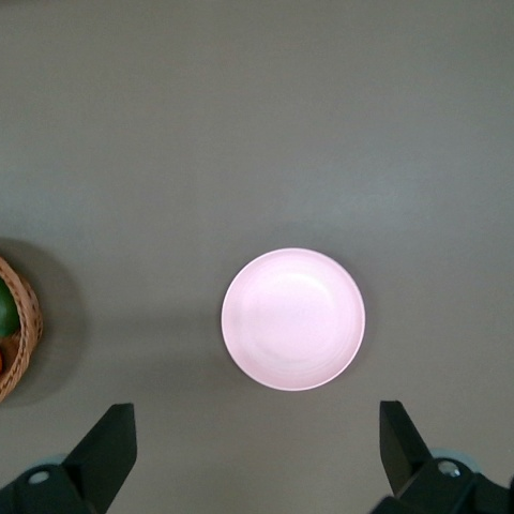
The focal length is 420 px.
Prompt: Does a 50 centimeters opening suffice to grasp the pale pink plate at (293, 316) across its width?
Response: yes

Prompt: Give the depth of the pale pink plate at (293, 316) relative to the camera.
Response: about 23.1 inches

